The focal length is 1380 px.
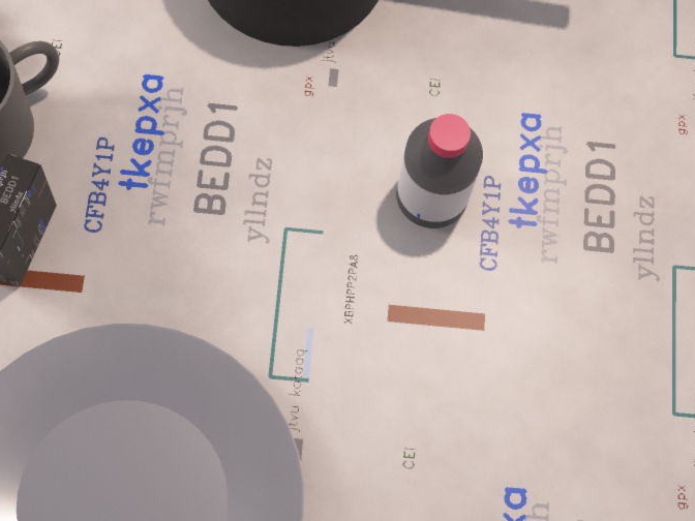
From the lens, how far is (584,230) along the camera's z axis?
1.127 meters

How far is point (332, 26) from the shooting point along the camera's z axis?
114.9 cm

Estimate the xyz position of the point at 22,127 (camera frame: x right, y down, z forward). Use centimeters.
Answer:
(-25.5, -10.4, 109.1)

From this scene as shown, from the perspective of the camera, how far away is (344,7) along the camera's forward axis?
1129 millimetres

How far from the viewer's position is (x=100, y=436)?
3.428 feet

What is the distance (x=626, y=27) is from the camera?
1.193 metres

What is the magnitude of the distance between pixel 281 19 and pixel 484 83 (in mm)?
181

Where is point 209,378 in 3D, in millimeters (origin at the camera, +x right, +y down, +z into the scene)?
(-105, 90, 1054)

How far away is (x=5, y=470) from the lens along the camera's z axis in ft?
3.376

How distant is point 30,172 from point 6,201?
2.8 cm

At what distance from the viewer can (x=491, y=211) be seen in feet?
3.700

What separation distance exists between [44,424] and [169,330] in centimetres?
11.6

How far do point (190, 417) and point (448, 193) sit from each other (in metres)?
0.259

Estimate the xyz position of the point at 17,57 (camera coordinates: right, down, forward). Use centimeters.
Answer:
(-25.3, -15.5, 106.4)

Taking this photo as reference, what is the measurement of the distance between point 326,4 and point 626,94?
269 mm

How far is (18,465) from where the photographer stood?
103.3 cm

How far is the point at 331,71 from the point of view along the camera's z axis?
3.815 feet

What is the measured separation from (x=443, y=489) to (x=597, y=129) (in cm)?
33.4
